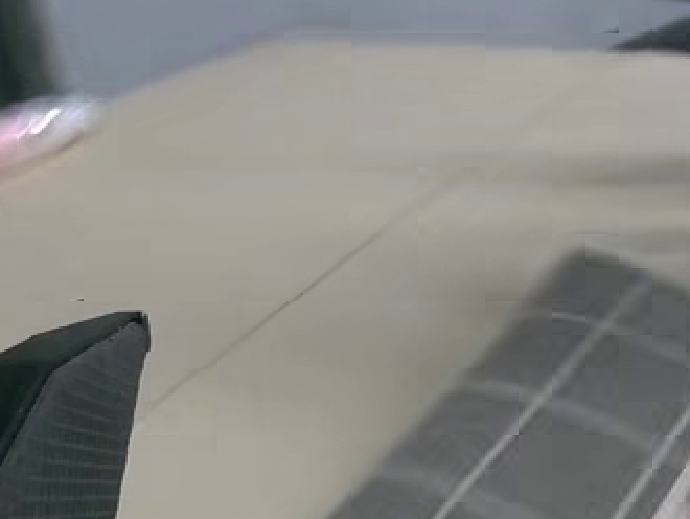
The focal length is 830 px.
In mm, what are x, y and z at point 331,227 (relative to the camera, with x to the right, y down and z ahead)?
(-7, -17, 438)

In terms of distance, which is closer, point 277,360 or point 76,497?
point 76,497

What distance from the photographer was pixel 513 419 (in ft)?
0.88

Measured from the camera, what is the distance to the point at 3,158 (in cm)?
55.5

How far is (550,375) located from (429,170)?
0.775 feet

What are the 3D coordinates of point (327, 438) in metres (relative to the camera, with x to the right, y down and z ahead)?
(-0.006, 0.059, 0.270)

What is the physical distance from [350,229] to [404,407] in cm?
16.6

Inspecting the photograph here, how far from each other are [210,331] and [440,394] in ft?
0.36

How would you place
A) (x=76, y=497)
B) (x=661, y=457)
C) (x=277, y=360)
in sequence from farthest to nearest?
(x=277, y=360)
(x=661, y=457)
(x=76, y=497)

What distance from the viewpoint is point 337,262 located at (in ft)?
1.30

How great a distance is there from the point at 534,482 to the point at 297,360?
0.11 metres

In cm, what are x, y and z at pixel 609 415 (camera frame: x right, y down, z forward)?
(8.6, 5.1, 26.6)

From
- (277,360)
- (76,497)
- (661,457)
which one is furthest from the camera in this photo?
(277,360)

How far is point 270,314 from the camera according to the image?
356 mm

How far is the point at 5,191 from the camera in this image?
1.760 feet

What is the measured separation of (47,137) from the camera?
23.16 inches

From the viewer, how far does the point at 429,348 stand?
1.033 ft

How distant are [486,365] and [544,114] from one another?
33.8cm

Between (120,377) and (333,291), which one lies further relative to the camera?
(333,291)

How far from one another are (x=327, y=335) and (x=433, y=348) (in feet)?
0.15

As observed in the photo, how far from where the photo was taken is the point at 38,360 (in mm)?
78

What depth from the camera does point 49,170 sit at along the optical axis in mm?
571

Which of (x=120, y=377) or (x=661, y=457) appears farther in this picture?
(x=661, y=457)
